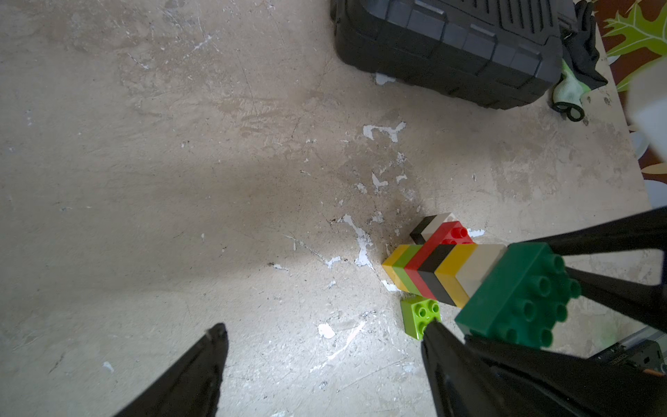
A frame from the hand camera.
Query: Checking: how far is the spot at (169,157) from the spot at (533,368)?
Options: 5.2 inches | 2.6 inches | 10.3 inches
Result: 10.3 inches
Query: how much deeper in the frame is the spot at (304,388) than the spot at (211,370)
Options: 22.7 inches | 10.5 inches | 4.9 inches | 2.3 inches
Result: 4.9 inches
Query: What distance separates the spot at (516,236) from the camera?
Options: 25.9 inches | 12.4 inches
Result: 12.4 inches
